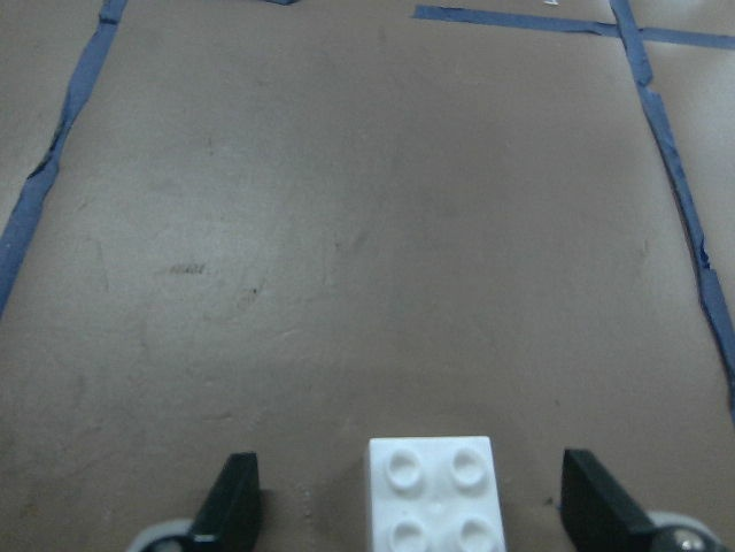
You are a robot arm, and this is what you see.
From the camera, how far is the spot at column 564, row 227 (cm)?
Answer: 19.9 centimeters
depth of the spot at column 668, row 82
[cm]
Answer: 24.4 centimeters
Tell me how far into the scene the spot at column 144, row 454 sits, measured from the camera. [cm]
Answer: 14.9 centimeters
